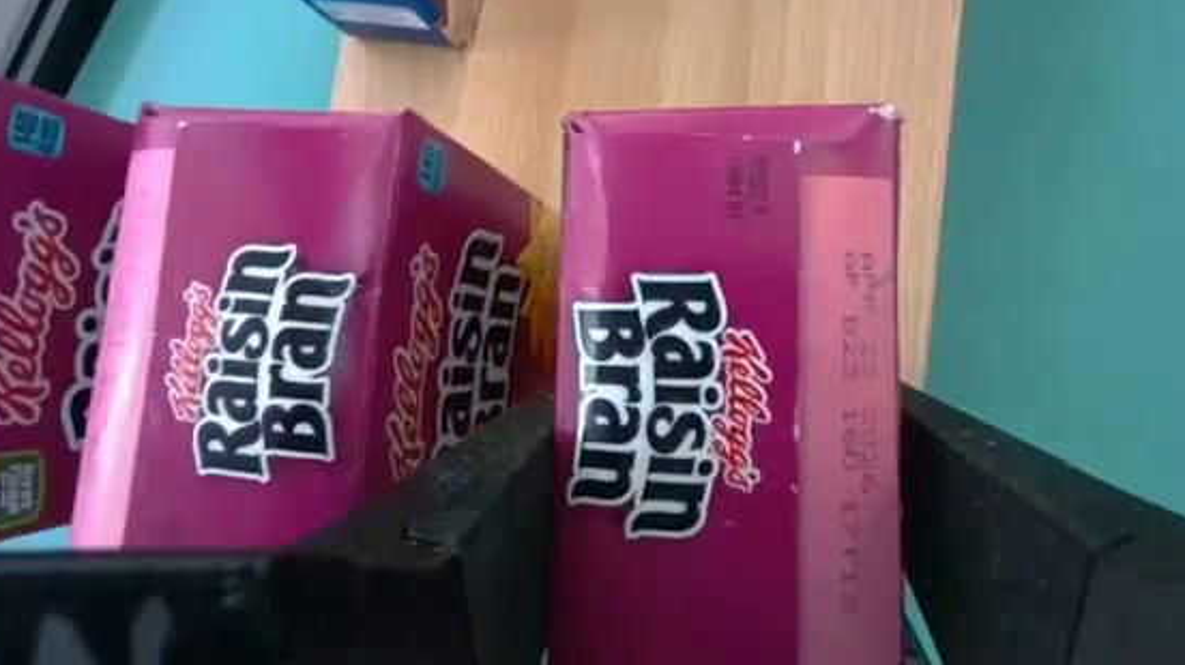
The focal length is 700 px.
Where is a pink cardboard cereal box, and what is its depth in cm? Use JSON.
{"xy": [726, 543], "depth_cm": 7.8}
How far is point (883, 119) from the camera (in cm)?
8.1
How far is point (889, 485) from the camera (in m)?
0.079
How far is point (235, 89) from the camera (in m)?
0.282
